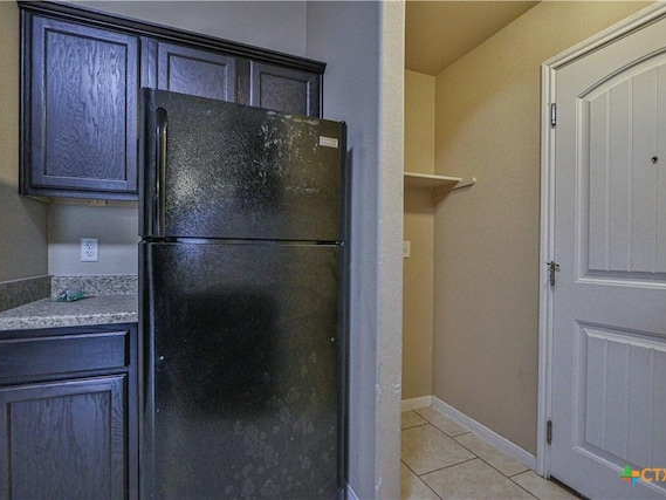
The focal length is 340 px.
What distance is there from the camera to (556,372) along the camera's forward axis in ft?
5.37

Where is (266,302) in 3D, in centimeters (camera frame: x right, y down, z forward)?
(-25, 20, 126)

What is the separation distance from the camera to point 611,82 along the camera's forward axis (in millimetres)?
1418

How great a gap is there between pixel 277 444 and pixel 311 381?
255mm

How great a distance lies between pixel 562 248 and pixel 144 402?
1.88 m

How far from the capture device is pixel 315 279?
134cm

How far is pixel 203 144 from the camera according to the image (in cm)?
117

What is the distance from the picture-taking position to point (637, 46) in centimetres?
133

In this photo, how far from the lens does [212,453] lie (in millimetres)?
1191

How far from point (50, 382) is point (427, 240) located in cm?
221

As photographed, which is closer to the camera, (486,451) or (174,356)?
(174,356)

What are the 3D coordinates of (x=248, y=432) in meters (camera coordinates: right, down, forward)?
(-0.30, 0.66, 1.24)

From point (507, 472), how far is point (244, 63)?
2484 millimetres

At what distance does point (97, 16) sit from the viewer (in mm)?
1444

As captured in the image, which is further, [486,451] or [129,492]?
[486,451]

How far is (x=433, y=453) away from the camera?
1919 millimetres

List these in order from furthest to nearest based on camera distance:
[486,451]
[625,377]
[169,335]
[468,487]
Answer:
[486,451]
[468,487]
[625,377]
[169,335]

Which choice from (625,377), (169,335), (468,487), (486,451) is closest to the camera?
(169,335)

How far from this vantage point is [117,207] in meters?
1.80

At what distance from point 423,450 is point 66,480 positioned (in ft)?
5.51

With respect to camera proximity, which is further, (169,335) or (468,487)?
(468,487)

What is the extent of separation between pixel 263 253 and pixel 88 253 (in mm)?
1089

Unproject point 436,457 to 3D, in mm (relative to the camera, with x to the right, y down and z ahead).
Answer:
(584, 1172, 1886)
